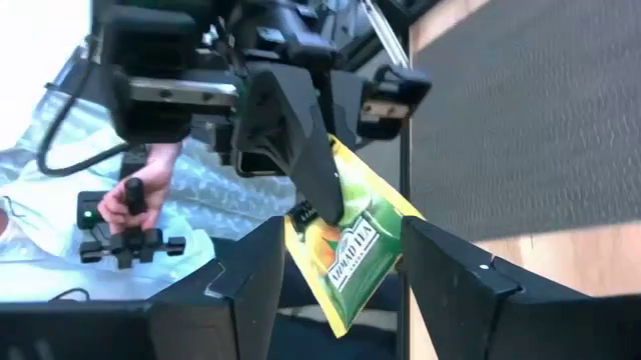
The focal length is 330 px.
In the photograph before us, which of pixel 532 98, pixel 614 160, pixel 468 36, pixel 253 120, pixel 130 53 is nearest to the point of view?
pixel 130 53

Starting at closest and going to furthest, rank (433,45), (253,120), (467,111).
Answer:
1. (253,120)
2. (467,111)
3. (433,45)

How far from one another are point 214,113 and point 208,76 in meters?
0.019

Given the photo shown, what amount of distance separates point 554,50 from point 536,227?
20.4cm

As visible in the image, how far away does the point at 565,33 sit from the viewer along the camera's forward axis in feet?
1.181

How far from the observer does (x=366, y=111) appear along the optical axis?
20.7cm

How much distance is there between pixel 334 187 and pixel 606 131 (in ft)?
0.988

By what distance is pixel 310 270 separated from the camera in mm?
145

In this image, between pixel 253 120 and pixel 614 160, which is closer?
pixel 253 120

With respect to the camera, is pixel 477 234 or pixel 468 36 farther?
pixel 468 36

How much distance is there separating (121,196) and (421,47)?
1.778ft

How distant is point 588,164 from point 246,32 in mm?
316

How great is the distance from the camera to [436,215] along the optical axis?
42.0 centimetres

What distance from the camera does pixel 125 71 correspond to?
0.473 ft

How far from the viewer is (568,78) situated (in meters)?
0.339

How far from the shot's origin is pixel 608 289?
0.837 ft

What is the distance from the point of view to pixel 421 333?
0.377 metres

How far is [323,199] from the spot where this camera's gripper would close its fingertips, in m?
0.035

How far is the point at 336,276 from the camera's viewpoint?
0.134 m

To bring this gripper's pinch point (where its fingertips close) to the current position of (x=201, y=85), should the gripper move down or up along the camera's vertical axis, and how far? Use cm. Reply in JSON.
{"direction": "up", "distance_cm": 6.5}

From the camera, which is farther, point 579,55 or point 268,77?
point 579,55

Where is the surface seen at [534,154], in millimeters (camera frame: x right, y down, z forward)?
(227, -26, 341)

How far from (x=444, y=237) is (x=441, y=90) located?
1.509ft

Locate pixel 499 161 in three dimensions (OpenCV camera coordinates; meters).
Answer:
(0.207, -0.020, 0.372)

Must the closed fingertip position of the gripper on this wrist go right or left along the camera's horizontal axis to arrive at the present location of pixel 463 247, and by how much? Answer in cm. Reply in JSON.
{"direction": "right", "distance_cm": 2.6}

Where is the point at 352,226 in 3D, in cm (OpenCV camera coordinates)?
(1.4, 1.9, 13.3)

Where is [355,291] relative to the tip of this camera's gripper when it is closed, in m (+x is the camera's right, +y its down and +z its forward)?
(0.004, 0.025, 0.017)
